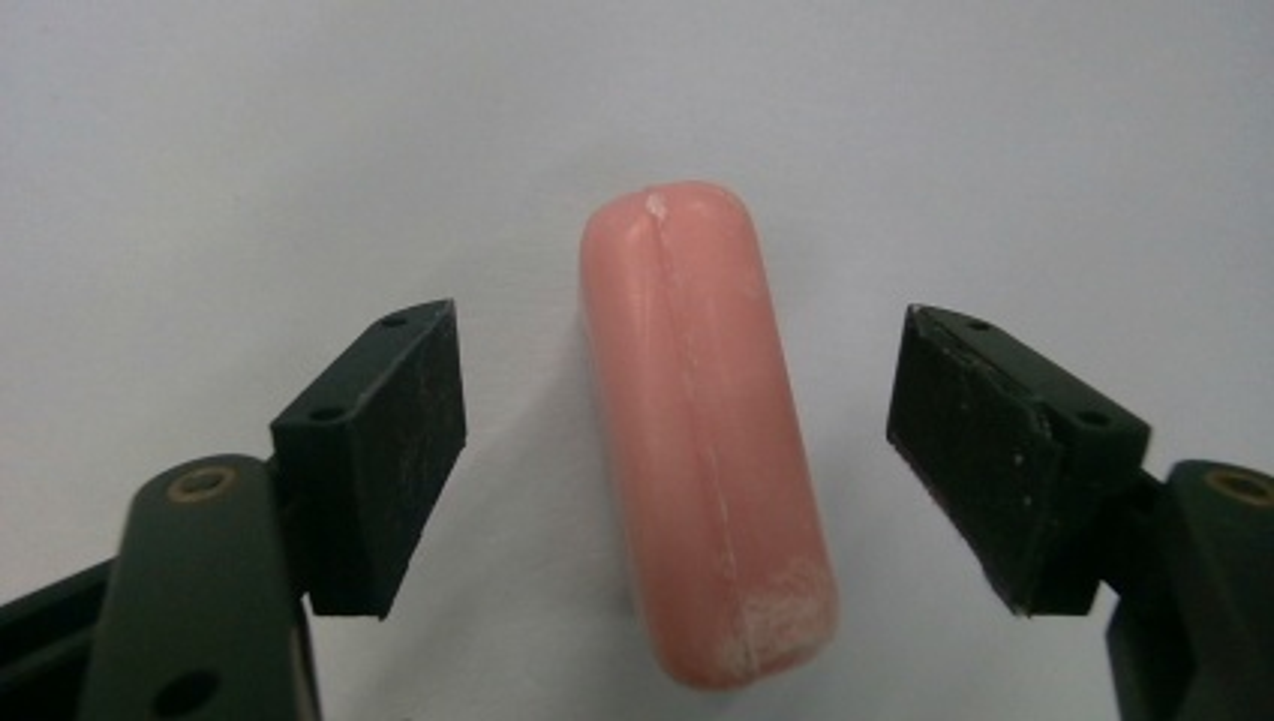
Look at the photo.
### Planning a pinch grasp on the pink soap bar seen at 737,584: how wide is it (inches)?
Somewhere near 1.2 in.

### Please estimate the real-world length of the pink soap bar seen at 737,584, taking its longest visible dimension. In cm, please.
Roughly 7.5 cm.

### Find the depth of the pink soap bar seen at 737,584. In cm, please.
I'd say 9.3 cm.

